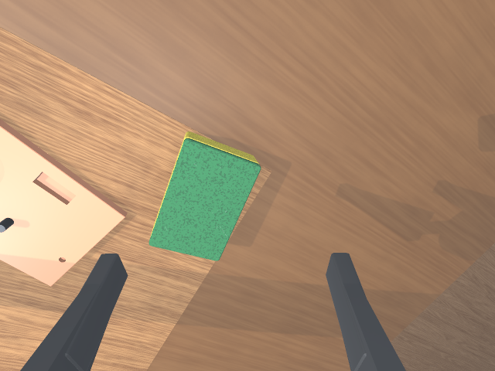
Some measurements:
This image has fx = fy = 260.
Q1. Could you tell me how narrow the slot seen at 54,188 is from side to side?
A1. 1.3 centimetres

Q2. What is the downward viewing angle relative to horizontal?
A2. 65°

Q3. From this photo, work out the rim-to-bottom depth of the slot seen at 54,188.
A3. 0.6 centimetres

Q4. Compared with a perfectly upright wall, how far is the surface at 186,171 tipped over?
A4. 90°

